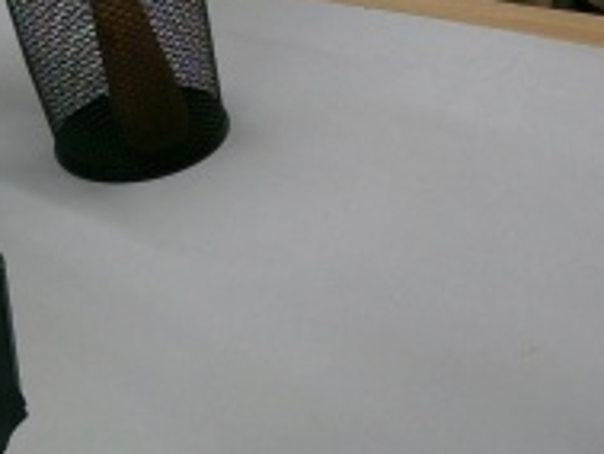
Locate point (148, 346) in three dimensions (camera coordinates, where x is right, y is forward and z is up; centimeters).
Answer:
(-5.0, 22.2, -3.9)

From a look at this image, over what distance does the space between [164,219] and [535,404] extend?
15.5 centimetres

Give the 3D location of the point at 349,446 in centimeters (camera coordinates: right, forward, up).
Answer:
(1.3, 18.8, -6.0)

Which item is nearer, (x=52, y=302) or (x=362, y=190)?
(x=52, y=302)

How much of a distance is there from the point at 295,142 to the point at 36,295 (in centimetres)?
13.5

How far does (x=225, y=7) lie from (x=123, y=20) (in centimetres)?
21.4

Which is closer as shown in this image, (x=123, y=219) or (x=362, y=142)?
(x=123, y=219)

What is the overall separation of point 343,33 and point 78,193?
0.200 metres

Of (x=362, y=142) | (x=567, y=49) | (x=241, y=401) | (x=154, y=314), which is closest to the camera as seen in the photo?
(x=241, y=401)

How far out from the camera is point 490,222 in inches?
10.37

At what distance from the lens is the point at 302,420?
19.6 centimetres

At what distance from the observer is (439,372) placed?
208mm

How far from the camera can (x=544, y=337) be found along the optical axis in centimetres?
21.6

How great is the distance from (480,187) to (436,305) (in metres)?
0.073

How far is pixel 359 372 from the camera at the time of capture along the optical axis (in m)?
0.209

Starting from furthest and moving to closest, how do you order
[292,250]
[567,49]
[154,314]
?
[567,49] → [292,250] → [154,314]

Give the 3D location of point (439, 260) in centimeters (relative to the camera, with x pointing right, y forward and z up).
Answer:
(4.8, 24.7, -1.2)

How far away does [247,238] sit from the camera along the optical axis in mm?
266

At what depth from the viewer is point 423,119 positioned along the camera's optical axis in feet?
1.076

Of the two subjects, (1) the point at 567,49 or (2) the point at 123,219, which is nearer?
(2) the point at 123,219

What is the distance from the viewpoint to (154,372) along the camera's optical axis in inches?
8.42

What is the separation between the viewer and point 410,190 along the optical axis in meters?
0.283

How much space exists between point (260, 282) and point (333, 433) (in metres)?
0.068
